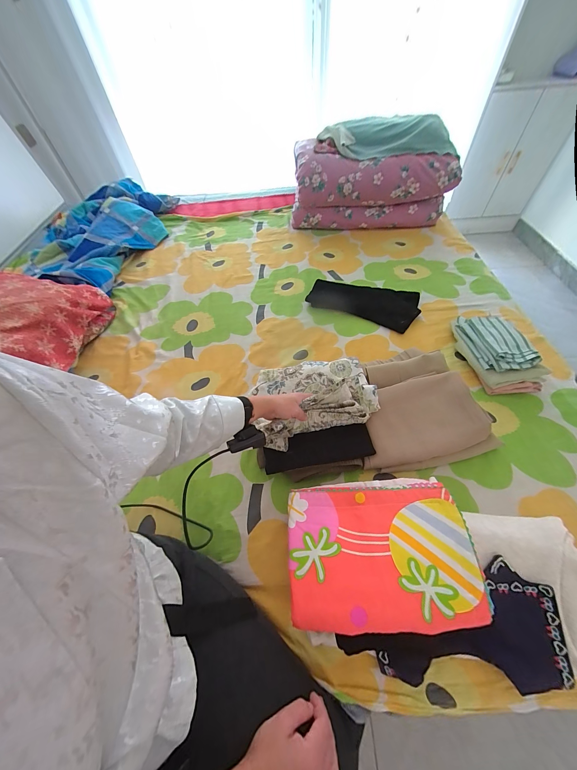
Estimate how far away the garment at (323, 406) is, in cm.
63.3
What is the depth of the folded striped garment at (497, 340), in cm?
71.5
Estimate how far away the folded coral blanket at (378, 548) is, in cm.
45.6
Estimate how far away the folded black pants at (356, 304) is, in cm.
91.8
